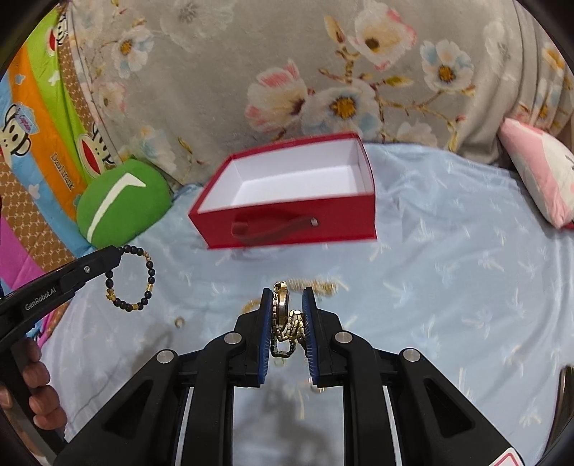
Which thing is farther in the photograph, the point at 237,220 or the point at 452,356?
the point at 237,220

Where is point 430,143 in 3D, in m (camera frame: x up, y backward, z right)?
(0.286, -0.506, 0.414)

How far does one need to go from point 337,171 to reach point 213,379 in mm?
523

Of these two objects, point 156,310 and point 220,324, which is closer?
point 220,324

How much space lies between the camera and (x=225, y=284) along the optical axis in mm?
347

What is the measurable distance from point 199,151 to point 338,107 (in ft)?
1.396

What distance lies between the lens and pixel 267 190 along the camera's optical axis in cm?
53.0

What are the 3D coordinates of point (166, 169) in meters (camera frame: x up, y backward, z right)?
(0.245, -0.648, -0.413)

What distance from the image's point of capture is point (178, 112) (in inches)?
19.75

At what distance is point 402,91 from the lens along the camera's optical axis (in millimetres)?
415

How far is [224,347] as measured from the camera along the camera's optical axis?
0.069 meters

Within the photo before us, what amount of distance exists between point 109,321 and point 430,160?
81.3cm

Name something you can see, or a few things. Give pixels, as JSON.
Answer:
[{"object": "link band", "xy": [285, 319]}]

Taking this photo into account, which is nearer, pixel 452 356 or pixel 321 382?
pixel 321 382

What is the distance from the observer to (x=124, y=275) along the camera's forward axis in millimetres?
432

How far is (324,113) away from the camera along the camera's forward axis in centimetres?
50.9

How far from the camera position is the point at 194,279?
1.221ft

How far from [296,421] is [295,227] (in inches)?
10.64
